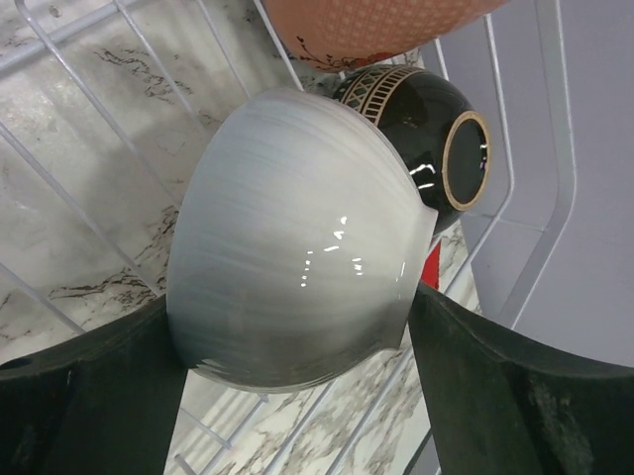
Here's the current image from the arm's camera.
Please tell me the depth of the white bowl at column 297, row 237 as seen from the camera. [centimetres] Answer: Estimated at 10.1 centimetres.
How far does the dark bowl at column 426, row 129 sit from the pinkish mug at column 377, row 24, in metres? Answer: Roughly 0.054 metres in a straight line.
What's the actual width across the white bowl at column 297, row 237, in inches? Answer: Best guess: 2.8 inches.
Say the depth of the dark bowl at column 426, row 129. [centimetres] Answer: Maybe 18.9 centimetres.
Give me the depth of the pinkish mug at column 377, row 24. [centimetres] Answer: I'd say 15.9 centimetres.
